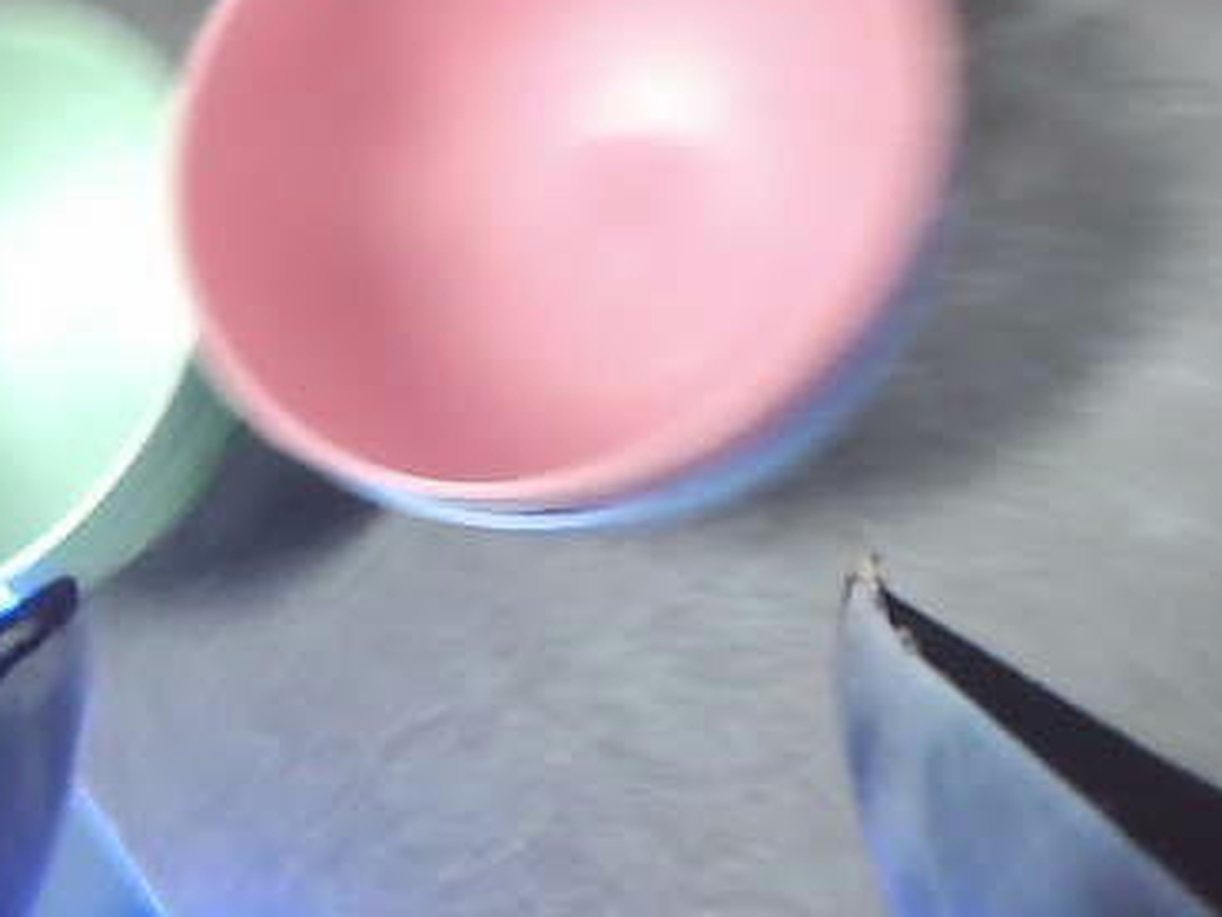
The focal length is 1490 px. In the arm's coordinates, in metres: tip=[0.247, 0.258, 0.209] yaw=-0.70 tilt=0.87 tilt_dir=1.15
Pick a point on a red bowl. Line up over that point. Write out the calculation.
Red bowl: at (566, 114)
Going straight down, the gripper lands at: (749, 866)
Gap right in the picture: about -0.027 m
Gap up in the picture: about 0.166 m
Picture right, in the arm's axes = (cos(yaw), sin(yaw)) = (cos(-0.70), sin(-0.70)) = (0.765, -0.644)
Picture up, in the arm's axes = (-sin(yaw), cos(yaw)) = (0.644, 0.765)
Move = gap right * picture right + gap up * picture up = -0.027 * (0.765, -0.644) + 0.166 * (0.644, 0.765) = (0.086, 0.144) m
Goal = tip + move = (0.247, 0.258) + (0.086, 0.144) = (0.333, 0.402) m
Length of the move = sqrt(0.086^2 + 0.144^2) = 0.168 m
Lined up to begin with (within 0.02 m)? 0.168 >= 0.02, so no
